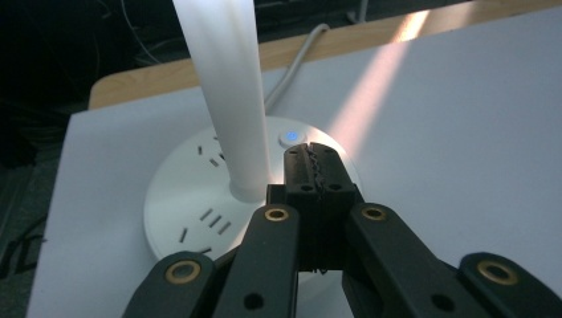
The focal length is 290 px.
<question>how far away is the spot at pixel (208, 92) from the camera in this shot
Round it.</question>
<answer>about 10 centimeters</answer>
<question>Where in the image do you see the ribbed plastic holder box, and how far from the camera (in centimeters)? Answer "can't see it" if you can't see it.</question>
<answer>can't see it</answer>
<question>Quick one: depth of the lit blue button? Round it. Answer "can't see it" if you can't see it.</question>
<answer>about 18 centimeters</answer>
